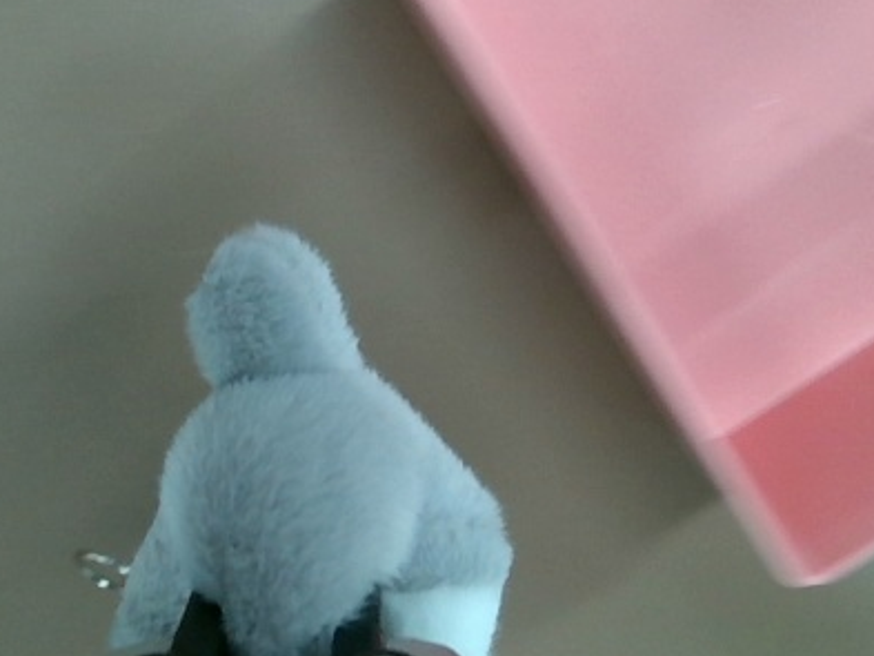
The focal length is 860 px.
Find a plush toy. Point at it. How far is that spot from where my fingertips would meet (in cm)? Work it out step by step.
Where the fingertips would meet: at (288, 601), depth ≈ 16.4 cm
Plush toy: at (312, 497), depth ≈ 13.5 cm
Forward = object depth - fingertip depth = 13.5 - 16.4 = -2.9 cm
Right of the fingertips ≈ 0.6 cm
Down from the fingertips ≈ -2.7 cm
Straight-line distance = sqrt(forward^2 + right^2 + down^2) = sqrt((-2.9)^2 + 0.6^2 + (-2.7)^2) = 4.0 cm
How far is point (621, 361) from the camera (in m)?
0.430
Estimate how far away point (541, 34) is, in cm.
37.1
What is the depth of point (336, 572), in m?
0.132
